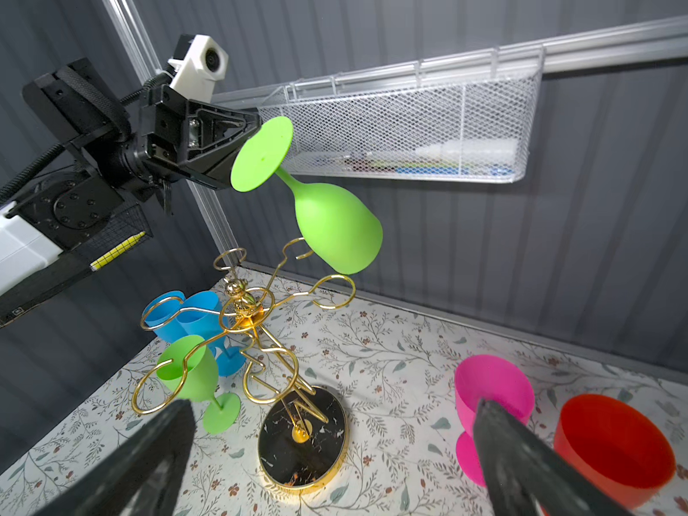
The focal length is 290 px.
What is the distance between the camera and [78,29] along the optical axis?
1.897 feet

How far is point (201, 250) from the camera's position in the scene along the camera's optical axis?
2.994ft

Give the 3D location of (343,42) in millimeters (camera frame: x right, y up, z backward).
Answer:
(-1, 328, -463)

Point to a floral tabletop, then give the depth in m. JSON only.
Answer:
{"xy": [406, 340], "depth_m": 0.621}

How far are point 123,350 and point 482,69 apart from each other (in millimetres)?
975

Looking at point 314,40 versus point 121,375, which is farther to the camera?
point 121,375

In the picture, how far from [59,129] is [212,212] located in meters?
0.653

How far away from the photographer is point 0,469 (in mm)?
587

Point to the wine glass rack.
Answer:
[244, 308]

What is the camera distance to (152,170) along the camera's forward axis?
297 millimetres

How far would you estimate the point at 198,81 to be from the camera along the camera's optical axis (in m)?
0.306

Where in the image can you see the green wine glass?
(335, 228)

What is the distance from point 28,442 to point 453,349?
93.4cm

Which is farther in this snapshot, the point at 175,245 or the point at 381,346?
the point at 175,245

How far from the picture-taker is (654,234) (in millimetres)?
416

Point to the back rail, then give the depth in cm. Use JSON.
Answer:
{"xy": [652, 40], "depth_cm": 31.1}

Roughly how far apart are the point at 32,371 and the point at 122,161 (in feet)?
2.039

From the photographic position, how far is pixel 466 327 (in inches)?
24.44

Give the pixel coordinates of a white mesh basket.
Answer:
[406,125]

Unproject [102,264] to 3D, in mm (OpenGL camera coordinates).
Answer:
(-481, -12, -558)

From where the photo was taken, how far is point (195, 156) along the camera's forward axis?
0.907 feet

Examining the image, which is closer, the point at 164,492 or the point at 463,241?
the point at 164,492
